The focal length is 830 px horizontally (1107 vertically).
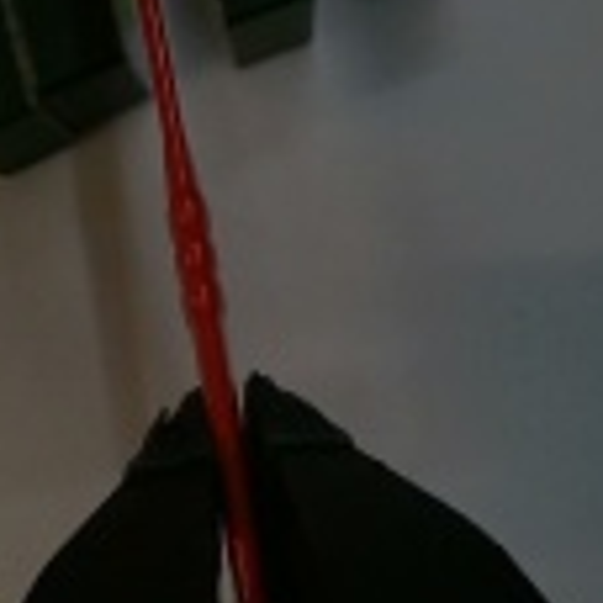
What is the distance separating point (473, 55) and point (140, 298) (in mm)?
100

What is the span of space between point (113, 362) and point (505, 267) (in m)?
0.10

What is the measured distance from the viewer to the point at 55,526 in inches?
8.64

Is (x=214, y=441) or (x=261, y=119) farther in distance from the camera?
(x=261, y=119)

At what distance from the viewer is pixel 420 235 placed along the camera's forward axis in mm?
222

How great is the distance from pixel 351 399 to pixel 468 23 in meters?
0.08

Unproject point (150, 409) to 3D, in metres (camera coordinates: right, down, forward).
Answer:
(-0.041, 0.022, 0.220)

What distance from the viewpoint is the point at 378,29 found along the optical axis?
0.729ft

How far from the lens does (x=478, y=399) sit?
0.22m

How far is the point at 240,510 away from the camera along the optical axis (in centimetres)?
11.1

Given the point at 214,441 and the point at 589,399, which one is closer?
the point at 214,441

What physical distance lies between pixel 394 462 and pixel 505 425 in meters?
0.03

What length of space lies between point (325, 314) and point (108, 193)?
6.3 centimetres

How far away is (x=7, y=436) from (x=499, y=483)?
13.2 cm

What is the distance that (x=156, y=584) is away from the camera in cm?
8.2

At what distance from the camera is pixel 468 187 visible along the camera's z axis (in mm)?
222

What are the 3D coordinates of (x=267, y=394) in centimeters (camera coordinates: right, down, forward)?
(-0.5, 1.0, 12.5)

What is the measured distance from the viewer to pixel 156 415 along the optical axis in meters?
0.22

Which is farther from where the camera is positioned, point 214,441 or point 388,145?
point 388,145

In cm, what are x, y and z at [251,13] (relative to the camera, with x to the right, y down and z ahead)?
(-1.1, -4.7, 18.4)

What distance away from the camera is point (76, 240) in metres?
0.22
